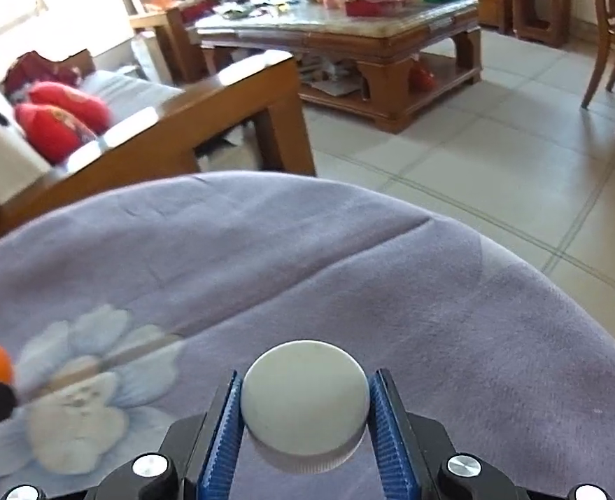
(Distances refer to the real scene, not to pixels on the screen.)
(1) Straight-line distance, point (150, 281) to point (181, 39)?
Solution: 2849 mm
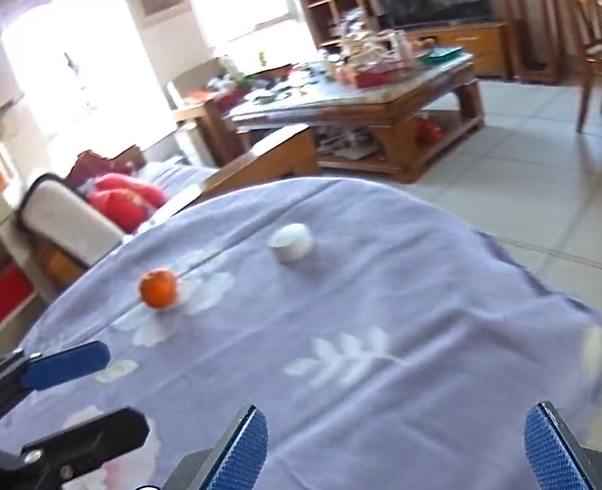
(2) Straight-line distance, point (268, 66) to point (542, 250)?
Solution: 3257 mm
